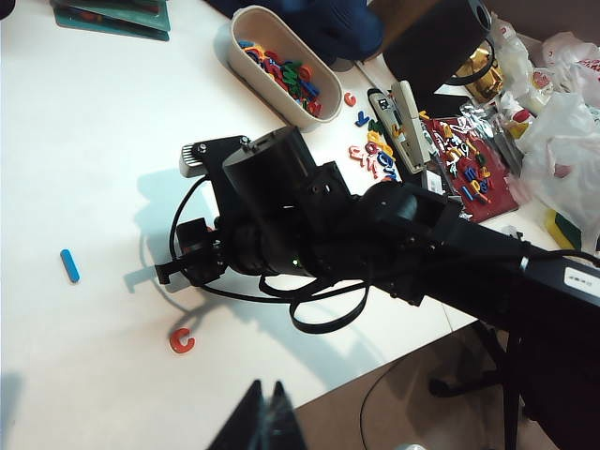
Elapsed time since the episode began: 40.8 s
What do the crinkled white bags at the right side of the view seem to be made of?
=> Thin plastic
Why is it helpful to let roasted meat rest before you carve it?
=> Resting helps the meat hold on to its juices, so less runs out when it is cut.
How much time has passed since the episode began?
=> 40.8 s
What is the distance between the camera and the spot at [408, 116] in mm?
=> about 733 mm
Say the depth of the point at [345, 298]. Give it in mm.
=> about 572 mm
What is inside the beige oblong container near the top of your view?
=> Small colorful plastic pieces
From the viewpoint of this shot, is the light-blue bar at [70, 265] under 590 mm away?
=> yes
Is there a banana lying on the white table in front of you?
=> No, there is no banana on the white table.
